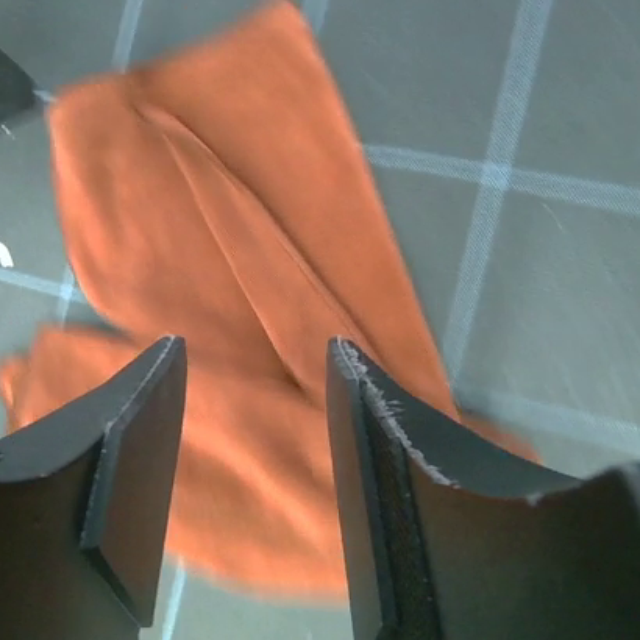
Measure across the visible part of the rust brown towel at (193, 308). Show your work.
Physical size: about 29.2 cm
Opposite edges: (107, 76), (300, 596)
Apparent size = sqrt((300 - 107)^2 + (596 - 76)^2) = 555 px
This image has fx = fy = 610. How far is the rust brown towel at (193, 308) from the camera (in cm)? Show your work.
Depth = focal length * physical size / apparent size = 610 * 29.2 / 555 = 32.1 cm
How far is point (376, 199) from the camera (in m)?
0.308
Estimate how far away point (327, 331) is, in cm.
31.0
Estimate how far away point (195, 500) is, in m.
0.304
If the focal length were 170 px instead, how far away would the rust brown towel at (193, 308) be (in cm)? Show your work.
Depth = focal length * physical size / apparent size = 170 * 29.2 / 555 = 8.9 cm
